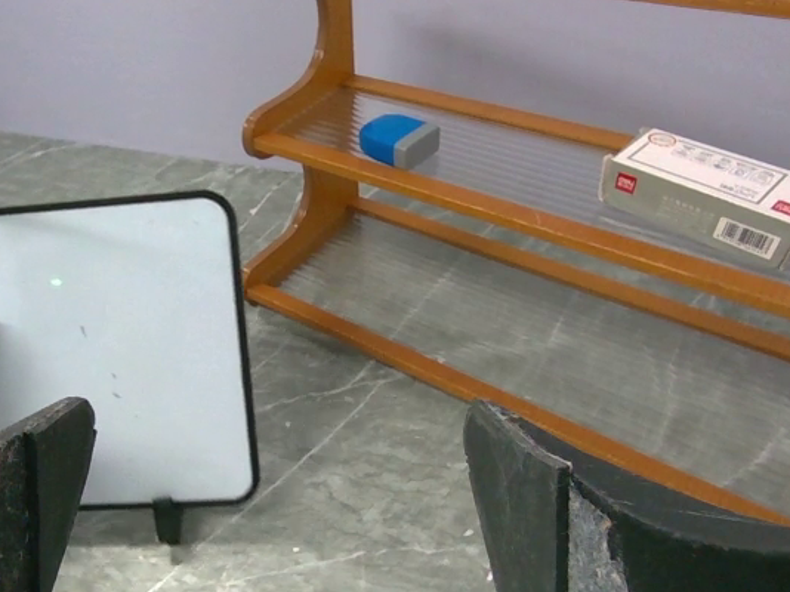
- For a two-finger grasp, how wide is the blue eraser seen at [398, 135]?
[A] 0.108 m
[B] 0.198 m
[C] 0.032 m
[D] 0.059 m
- D
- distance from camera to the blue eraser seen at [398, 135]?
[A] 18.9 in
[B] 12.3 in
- A
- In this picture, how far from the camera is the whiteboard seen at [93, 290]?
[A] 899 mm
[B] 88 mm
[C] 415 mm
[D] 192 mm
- C
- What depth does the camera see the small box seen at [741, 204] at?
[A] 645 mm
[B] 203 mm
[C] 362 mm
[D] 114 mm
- C
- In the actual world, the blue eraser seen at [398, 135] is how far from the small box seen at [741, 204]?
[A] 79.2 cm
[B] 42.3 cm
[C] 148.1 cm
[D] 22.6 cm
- D
